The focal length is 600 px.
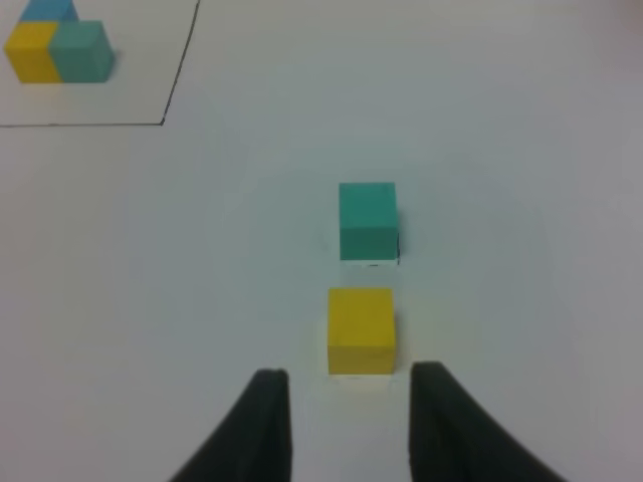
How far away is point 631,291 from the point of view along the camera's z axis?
42.1 centimetres

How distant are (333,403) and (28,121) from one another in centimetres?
38.2

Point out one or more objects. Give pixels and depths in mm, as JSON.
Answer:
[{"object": "yellow cube", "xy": [361, 329], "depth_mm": 363}, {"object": "teal cube", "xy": [369, 220], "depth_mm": 416}]

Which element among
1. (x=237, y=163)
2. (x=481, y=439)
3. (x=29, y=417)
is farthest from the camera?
(x=237, y=163)

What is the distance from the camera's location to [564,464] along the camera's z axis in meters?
0.351

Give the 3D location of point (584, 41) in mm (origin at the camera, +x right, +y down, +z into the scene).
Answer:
(260, -200, 600)

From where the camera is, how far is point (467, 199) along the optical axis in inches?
18.80

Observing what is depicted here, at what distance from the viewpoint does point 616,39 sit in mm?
601

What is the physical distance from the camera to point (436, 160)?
50.6 cm

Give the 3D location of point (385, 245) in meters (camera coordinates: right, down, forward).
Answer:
(0.047, 0.000, 0.428)

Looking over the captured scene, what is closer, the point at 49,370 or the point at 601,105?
the point at 49,370

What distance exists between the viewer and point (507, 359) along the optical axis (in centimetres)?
39.2

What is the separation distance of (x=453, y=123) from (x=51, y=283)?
0.351 m

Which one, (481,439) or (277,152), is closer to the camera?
(481,439)

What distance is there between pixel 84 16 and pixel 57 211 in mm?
279

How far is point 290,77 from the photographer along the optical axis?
57.9 cm

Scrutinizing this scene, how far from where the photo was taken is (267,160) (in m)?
0.512

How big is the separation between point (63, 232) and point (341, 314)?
0.237 metres
